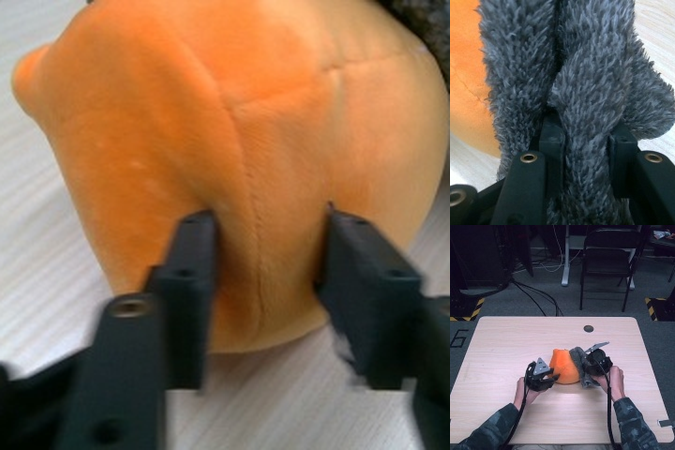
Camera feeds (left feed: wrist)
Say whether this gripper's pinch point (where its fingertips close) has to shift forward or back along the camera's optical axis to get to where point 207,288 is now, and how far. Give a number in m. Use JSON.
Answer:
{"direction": "back", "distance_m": 0.036}

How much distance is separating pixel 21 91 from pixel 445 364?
0.459 feet

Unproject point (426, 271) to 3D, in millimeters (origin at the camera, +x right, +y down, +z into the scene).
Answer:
(86, 20, 170)

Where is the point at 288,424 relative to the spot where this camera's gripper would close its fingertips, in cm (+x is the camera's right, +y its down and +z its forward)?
(0.9, 6.1, 2.4)

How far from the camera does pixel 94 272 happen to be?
0.588 feet

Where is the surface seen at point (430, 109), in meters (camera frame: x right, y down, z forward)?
(0.064, -0.036, 0.125)

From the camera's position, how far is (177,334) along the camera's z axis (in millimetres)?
76

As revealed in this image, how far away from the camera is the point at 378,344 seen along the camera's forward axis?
76 mm

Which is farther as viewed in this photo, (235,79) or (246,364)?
(246,364)

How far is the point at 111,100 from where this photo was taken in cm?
9.7

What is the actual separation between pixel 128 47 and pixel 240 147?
35 mm

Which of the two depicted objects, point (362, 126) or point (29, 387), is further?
point (362, 126)

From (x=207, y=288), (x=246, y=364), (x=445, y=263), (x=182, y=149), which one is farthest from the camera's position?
(x=445, y=263)

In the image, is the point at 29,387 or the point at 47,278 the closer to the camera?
the point at 29,387

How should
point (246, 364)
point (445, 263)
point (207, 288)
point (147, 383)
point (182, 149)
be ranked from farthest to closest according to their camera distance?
point (445, 263) > point (246, 364) > point (182, 149) > point (207, 288) > point (147, 383)

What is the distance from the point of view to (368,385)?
80mm

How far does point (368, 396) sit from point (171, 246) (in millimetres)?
101

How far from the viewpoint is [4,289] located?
177 mm

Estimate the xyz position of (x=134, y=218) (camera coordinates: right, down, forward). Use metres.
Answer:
(-0.023, -0.002, 0.105)

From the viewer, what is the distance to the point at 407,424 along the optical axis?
13.5 cm

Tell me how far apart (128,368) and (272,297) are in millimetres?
50

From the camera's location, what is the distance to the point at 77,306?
0.170 m

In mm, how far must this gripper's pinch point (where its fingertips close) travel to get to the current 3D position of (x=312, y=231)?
19

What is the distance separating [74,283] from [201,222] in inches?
4.17

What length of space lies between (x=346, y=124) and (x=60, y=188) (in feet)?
0.510

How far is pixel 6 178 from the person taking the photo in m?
0.219

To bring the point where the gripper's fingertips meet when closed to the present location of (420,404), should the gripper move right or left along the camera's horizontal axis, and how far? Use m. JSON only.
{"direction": "right", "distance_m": 0.022}
